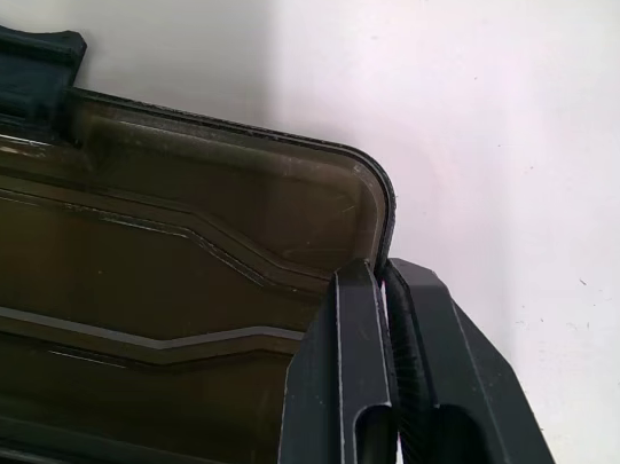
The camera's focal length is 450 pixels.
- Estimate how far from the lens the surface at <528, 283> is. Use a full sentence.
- The depth of the surface at <528, 283> is 4 inches.
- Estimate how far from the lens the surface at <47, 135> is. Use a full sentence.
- The depth of the surface at <47, 135> is 4 inches.
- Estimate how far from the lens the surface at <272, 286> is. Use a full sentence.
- The depth of the surface at <272, 286> is 4 inches.
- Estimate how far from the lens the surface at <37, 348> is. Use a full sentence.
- The depth of the surface at <37, 348> is 4 inches.
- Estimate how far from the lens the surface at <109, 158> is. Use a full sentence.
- The depth of the surface at <109, 158> is 4 inches.
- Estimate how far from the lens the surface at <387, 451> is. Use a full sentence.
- The depth of the surface at <387, 451> is 2 inches.
